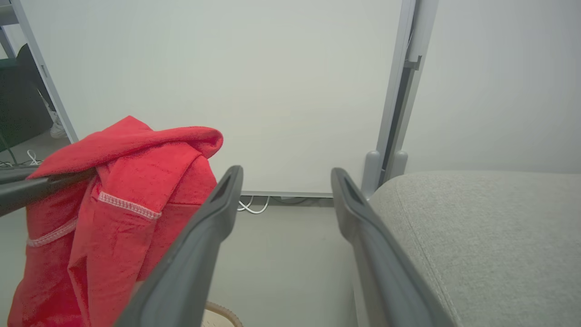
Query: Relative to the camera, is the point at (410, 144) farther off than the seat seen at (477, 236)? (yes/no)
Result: yes
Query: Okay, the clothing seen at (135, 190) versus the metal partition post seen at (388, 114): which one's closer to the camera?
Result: the clothing
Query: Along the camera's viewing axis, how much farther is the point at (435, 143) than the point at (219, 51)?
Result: 86 mm
